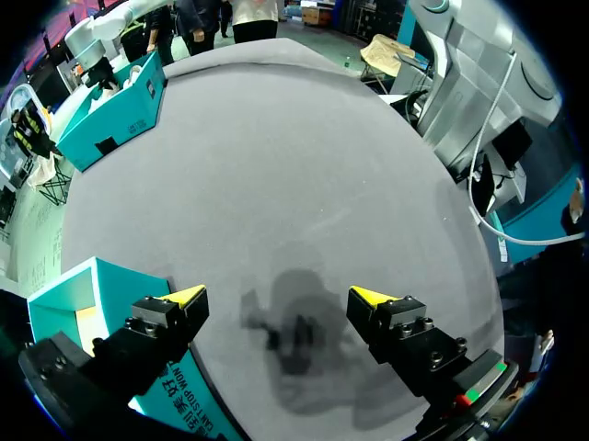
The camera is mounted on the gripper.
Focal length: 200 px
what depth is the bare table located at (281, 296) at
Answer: About 23.8 centimeters.
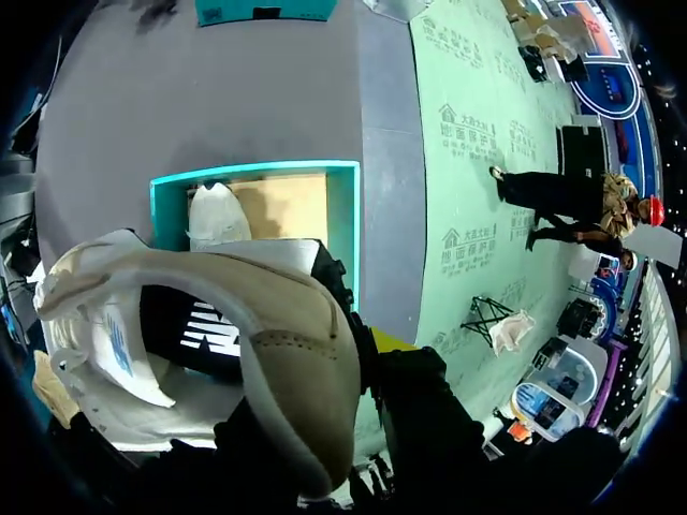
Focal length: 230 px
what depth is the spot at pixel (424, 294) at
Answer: About 167.0 centimeters.
